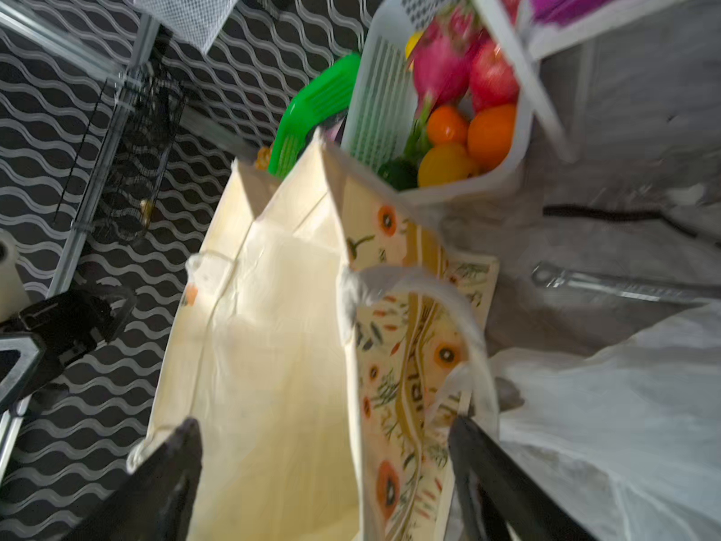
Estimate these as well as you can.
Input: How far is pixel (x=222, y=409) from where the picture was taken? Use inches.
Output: 11.2
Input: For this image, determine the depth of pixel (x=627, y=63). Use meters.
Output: 0.337
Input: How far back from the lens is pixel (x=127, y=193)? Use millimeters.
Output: 675
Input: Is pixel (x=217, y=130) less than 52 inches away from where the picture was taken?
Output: yep
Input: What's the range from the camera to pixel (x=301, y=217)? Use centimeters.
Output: 21.5
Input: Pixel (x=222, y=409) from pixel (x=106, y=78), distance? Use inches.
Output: 31.9
